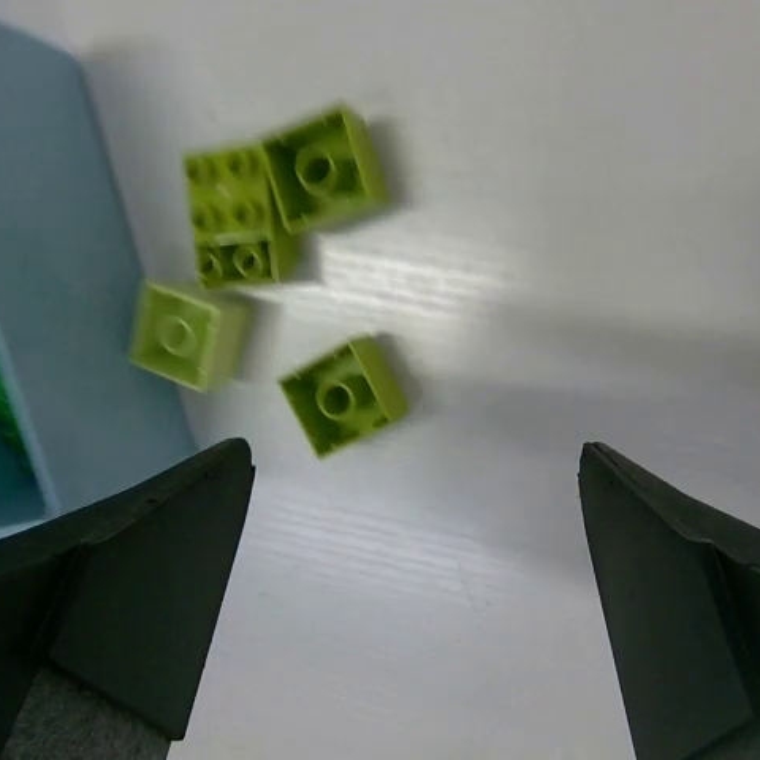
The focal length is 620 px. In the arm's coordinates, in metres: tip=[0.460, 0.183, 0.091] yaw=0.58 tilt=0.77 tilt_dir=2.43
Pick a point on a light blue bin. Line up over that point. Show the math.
Light blue bin: pixel (11, 236)
Where the gripper would land: (477, 402)
Error right in the image ≈ -0.135 m
Error up in the image ≈ 0.056 m
Image right, in the arm's axes = (cos(yaw), sin(yaw)) = (cos(0.58), sin(0.58)) = (0.836, 0.548)
Image up, in the arm's axes = (-sin(yaw), cos(yaw)) = (-0.548, 0.836)
Move = error right * image right + error up * image up = -0.135 * (0.836, 0.548) + 0.056 * (-0.548, 0.836) = (-0.144, -0.027) m
Target = tip + move = (0.460, 0.183) + (-0.144, -0.027) = (0.316, 0.156) m
Distance to move = sqrt((-0.144)^2 + (-0.027)^2) = 0.147 m
Already lined up (within 0.02 m)? 0.147 >= 0.02, so no
